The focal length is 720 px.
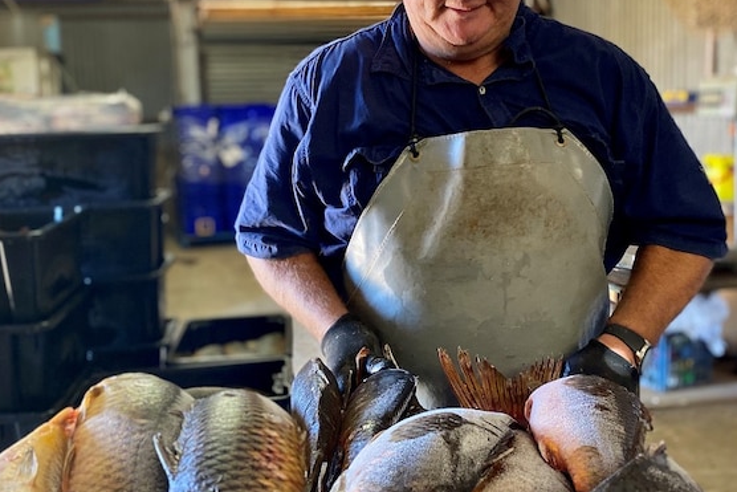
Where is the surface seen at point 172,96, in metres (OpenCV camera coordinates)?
(-3.26, -2.50, 11.79)

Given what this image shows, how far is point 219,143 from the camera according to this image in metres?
8.88

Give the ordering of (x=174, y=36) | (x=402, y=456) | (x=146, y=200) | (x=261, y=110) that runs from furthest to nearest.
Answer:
(x=174, y=36), (x=261, y=110), (x=146, y=200), (x=402, y=456)

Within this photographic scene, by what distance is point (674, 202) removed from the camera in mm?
1520

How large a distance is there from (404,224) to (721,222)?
687mm

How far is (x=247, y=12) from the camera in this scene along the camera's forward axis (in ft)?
32.9

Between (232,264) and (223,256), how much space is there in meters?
0.53

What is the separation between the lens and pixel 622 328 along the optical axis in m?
1.45

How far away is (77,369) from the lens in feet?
8.86

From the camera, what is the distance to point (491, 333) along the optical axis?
154 cm

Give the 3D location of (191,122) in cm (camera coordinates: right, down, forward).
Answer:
(-219, -153, 877)

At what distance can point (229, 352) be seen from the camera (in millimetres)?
3307

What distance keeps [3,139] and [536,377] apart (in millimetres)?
2449

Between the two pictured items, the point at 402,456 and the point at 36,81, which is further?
the point at 36,81

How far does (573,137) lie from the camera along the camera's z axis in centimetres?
147

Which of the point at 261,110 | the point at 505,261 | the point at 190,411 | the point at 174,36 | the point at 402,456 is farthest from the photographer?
the point at 174,36

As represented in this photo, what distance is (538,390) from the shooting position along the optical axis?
1029mm

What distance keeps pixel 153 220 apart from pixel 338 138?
5.65 ft

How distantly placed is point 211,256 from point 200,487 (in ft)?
26.7

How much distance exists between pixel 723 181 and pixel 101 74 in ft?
32.6

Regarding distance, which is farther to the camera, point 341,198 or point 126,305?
point 126,305

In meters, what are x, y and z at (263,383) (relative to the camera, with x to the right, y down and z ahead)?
(-0.32, 0.42, 2.24)

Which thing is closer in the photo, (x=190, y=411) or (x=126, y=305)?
(x=190, y=411)
